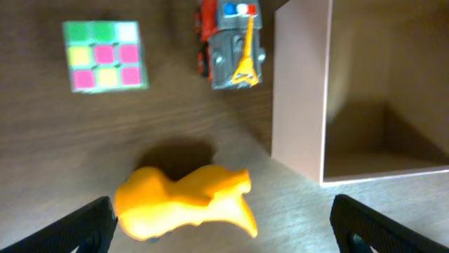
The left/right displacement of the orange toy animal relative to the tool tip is 6.1 cm to the left.
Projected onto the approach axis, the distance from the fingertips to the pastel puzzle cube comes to 13.4 cm.
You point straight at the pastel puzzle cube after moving 10.5 cm to the left and 4.9 cm up.
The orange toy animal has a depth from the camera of 21.8 cm.
